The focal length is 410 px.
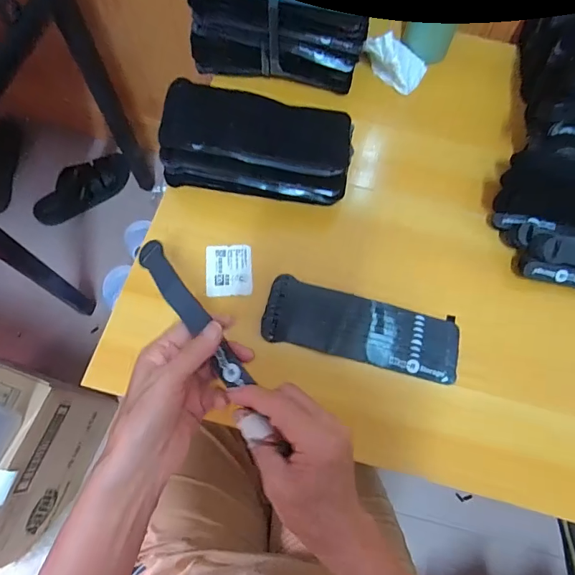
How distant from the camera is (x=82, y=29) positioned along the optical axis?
68.3 cm

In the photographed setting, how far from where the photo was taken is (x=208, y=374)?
1.073ft

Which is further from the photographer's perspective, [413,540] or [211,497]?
[413,540]

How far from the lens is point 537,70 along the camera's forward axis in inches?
19.93

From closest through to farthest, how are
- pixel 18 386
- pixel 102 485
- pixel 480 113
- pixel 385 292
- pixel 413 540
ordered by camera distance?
pixel 102 485 → pixel 385 292 → pixel 480 113 → pixel 18 386 → pixel 413 540

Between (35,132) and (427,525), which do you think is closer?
(427,525)

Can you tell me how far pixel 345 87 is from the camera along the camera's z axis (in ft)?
1.738

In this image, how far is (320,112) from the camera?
0.450 m

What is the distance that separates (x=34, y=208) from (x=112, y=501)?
37.41 inches

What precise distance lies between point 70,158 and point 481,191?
0.969 m

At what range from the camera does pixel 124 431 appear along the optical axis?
10.36 inches

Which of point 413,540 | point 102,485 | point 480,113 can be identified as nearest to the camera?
point 102,485

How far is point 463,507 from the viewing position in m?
0.827

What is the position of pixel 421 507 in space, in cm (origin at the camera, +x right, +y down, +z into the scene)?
(26.7, 44.0, 81.9)

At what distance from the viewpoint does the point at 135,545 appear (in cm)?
27.5

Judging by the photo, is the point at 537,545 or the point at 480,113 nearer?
the point at 480,113

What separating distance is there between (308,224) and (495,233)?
21.9cm

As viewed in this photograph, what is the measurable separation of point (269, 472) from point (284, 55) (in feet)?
1.504

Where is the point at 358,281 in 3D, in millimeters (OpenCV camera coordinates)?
(79, -7, 462)

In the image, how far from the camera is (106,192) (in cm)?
105.4

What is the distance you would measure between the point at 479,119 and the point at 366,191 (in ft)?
0.604

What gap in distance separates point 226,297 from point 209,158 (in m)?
0.150

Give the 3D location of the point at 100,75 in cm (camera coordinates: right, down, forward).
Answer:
(-34.6, -39.2, 76.0)
